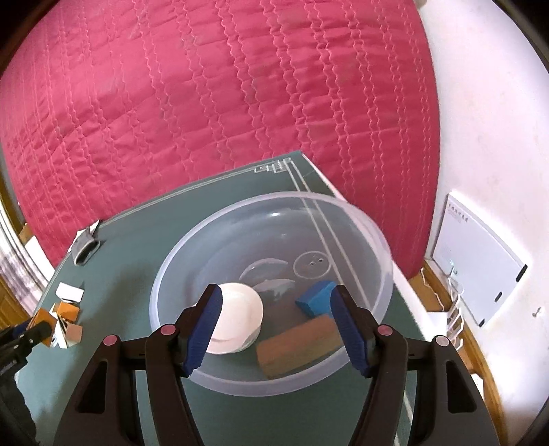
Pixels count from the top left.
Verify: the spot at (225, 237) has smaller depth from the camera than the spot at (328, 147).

yep

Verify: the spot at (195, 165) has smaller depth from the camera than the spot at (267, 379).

nope

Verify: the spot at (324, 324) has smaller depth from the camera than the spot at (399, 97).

yep

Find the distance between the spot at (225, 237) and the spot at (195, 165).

around 32.0 centimetres

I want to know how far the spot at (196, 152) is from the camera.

around 47.1 centimetres

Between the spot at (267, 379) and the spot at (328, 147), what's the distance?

around 50.8 centimetres

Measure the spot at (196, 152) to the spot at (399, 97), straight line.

around 56.3 centimetres

